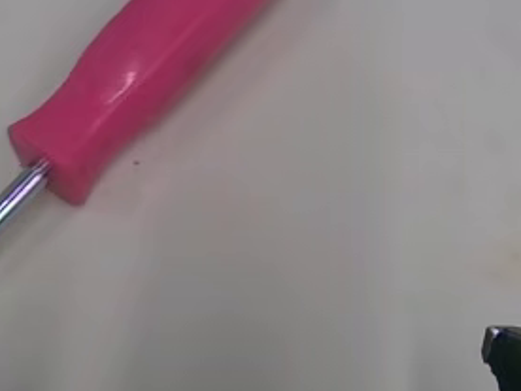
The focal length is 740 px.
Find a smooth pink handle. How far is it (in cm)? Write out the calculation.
Position in the image: (146, 57)
Endpoints: (125, 8), (196, 75)
Size in pixels = sqrt((196 - 125)^2 + (75 - 8)^2) = 98 px
Real size: about 2.2 cm
Distance = focal length * real size / size in pixels = 740 * 2.2 / 98 = 16.6 cm
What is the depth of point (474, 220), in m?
0.156
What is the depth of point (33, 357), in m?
0.146
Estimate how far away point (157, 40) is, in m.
0.162
